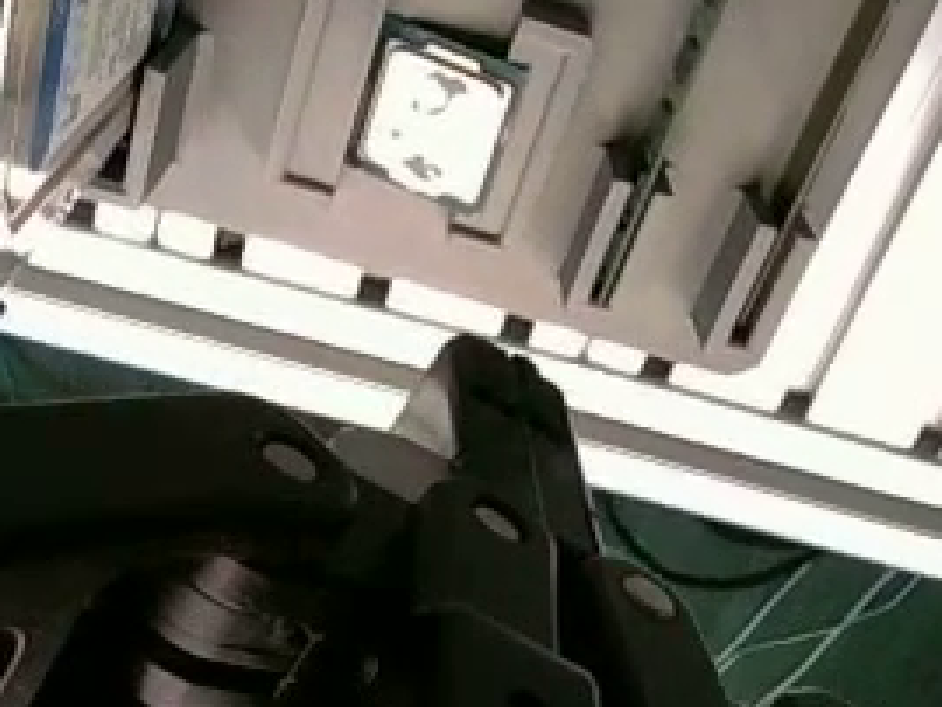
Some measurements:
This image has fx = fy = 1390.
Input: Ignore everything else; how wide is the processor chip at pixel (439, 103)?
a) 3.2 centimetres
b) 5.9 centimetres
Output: a)
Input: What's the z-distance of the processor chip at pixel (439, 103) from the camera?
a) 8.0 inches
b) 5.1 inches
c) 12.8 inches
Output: c)
